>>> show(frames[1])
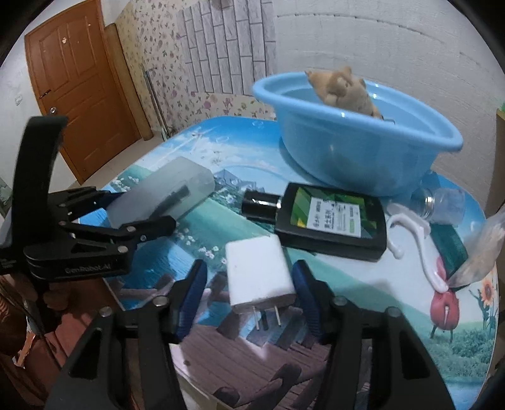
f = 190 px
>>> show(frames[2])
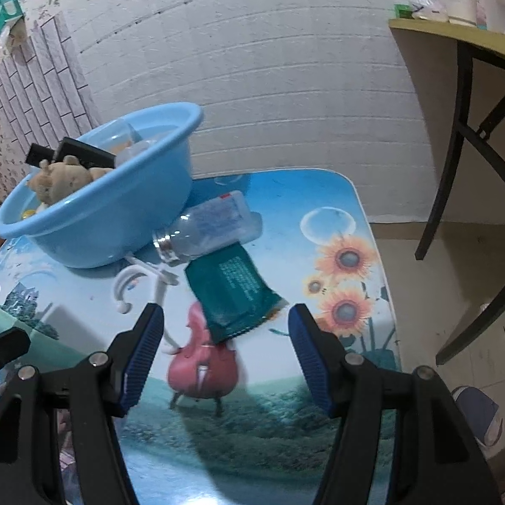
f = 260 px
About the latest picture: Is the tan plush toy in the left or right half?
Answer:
left
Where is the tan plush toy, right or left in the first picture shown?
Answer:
right
